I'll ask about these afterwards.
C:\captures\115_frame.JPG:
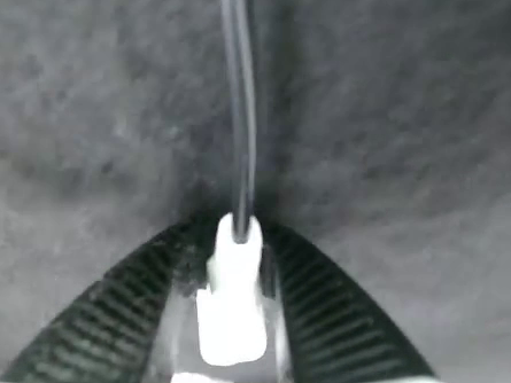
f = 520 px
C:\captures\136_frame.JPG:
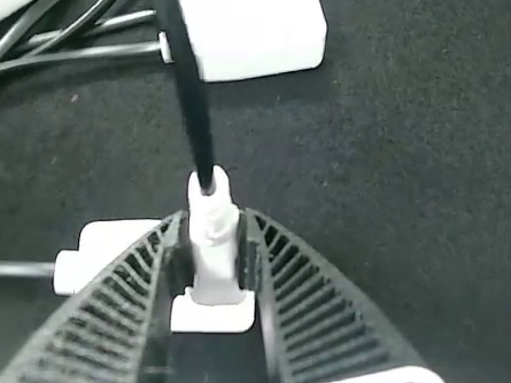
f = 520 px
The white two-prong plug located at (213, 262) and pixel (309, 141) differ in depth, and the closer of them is the white two-prong plug located at (213, 262).
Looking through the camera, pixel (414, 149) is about 0.171 metres away.
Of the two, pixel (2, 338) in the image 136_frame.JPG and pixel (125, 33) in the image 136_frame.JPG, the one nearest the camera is pixel (2, 338) in the image 136_frame.JPG.
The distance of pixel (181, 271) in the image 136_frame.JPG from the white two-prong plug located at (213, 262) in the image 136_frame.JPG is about 0.010 metres.
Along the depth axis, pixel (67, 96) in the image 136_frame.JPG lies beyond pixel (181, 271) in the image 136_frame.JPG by 0.054 metres.
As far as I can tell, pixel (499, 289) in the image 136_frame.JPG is 0.157 metres from the camera.
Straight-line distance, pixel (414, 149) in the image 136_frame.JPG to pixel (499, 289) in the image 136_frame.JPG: 0.049 metres.
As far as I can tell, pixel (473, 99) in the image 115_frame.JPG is 0.081 metres from the camera.
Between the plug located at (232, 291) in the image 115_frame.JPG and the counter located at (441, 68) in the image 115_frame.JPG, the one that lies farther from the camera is the plug.
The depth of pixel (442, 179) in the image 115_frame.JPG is 0.100 metres.
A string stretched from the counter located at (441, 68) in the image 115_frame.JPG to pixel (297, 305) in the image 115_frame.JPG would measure 0.050 metres.
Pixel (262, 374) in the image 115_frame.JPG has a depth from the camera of 0.219 metres.
